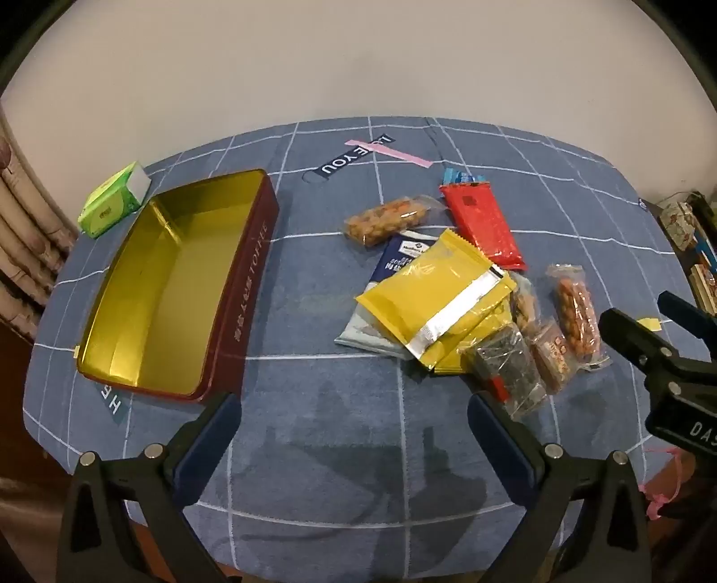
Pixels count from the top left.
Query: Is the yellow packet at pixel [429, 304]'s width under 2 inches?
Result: No.
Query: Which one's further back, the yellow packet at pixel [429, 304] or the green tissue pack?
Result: green tissue pack
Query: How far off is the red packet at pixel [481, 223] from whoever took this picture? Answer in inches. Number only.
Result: 9.2
